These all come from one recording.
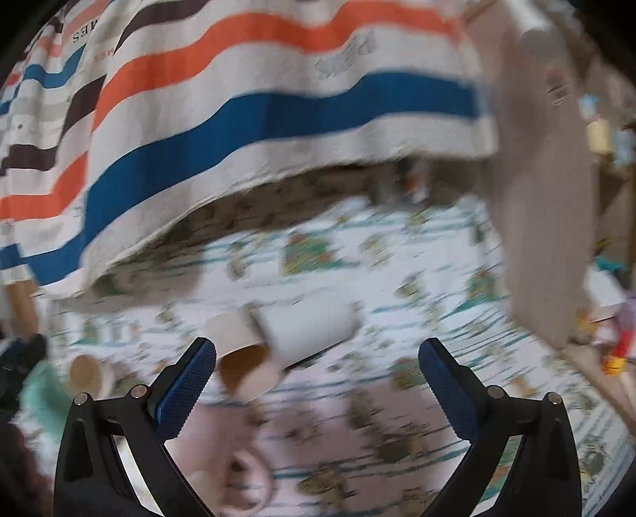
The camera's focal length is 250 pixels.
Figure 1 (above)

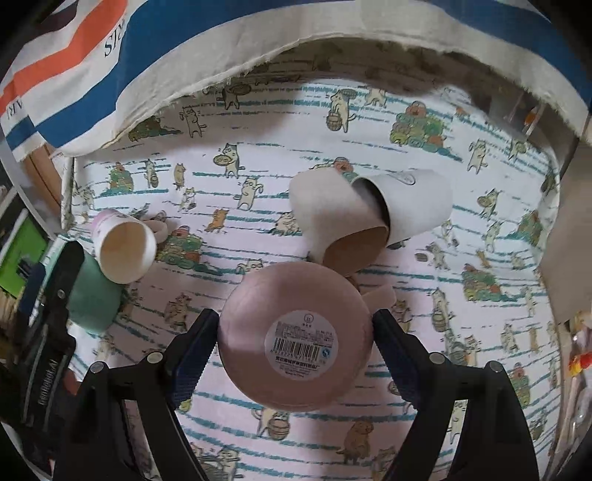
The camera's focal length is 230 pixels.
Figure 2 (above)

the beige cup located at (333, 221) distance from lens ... 193 millimeters
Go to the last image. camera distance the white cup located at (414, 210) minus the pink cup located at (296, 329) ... 104 millimeters
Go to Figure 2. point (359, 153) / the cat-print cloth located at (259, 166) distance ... 137 millimeters
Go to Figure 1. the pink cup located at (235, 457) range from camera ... 163 millimeters
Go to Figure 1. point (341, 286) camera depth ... 350 millimeters
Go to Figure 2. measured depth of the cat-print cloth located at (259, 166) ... 299 millimeters
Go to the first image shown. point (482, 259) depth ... 350 millimeters
